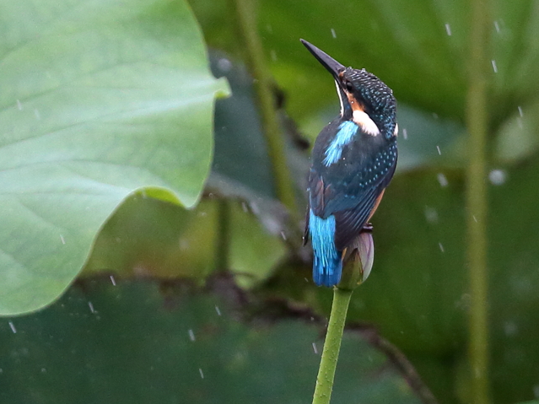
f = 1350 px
the kingfisher further than 40 centimetres from cam
Answer yes or no. Yes.
Please estimate how far the point at column 36, row 263 lies from the kingfisher seen at column 348, row 164. Round it. Don't use digits. Thirty-nine centimetres.
Can you tell if the point at column 36, row 263 is more than 50 centimetres away from the camera? Answer yes or no. Yes.
Which is farther away in this picture, the point at column 28, row 182 or the point at column 376, row 158? The point at column 28, row 182.
